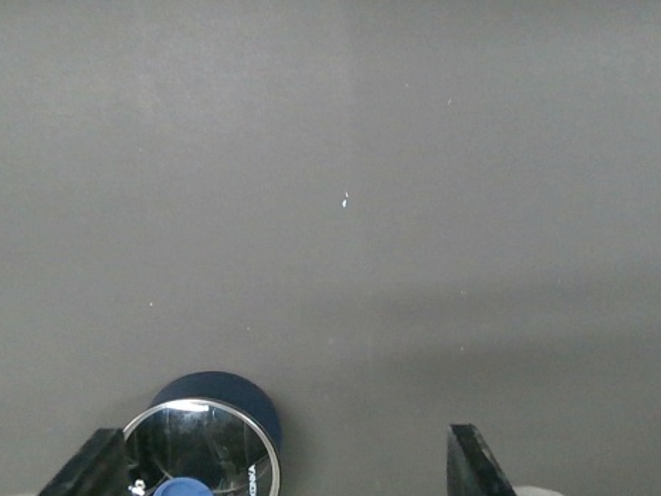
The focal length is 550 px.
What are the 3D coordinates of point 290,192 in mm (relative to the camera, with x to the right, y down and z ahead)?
(-43, -59, 584)

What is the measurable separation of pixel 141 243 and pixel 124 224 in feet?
0.09

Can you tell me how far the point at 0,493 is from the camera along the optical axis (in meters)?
0.64

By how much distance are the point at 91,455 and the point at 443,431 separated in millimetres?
559

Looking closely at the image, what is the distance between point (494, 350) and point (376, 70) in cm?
33.2

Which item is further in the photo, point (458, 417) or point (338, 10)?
point (458, 417)

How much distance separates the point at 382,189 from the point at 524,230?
0.16 m

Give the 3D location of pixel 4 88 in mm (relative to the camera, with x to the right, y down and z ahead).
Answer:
(-336, -165, 560)

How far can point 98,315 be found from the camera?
1.976ft

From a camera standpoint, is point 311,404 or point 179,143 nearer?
point 179,143

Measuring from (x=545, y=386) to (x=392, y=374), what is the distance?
0.18 m

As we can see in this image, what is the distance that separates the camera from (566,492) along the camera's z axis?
64.7cm

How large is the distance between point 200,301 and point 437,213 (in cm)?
27.4

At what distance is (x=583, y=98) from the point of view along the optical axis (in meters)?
0.57

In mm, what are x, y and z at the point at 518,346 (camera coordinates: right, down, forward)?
(211, 111, 617)

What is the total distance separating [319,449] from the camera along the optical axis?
63.4 centimetres

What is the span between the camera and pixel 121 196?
580 millimetres

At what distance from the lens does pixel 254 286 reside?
60.0 centimetres

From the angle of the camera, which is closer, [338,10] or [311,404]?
[338,10]

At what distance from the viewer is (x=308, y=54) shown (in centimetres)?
56.0

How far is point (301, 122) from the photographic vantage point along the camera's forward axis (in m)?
0.57
